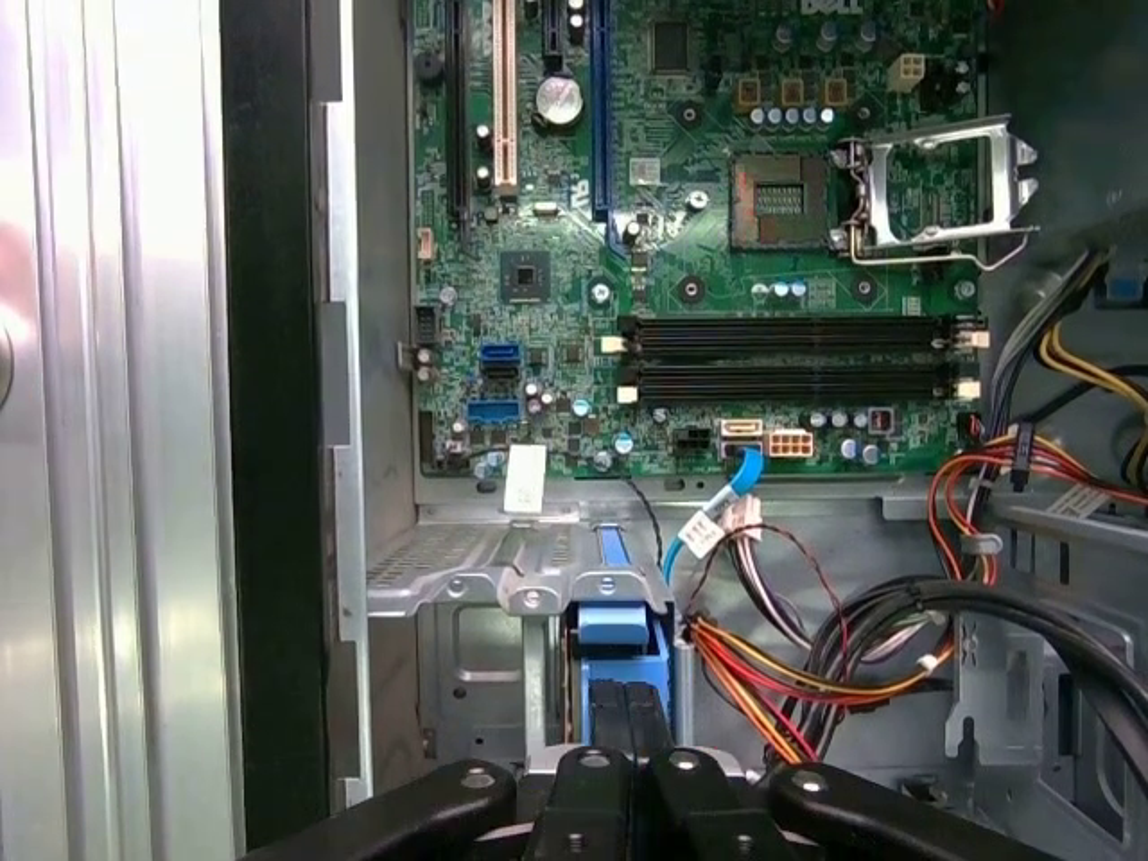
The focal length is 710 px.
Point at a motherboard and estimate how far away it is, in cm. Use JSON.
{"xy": [652, 296], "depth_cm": 31.0}
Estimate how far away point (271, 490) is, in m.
0.155
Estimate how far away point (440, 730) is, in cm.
33.0
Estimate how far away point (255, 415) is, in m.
0.154
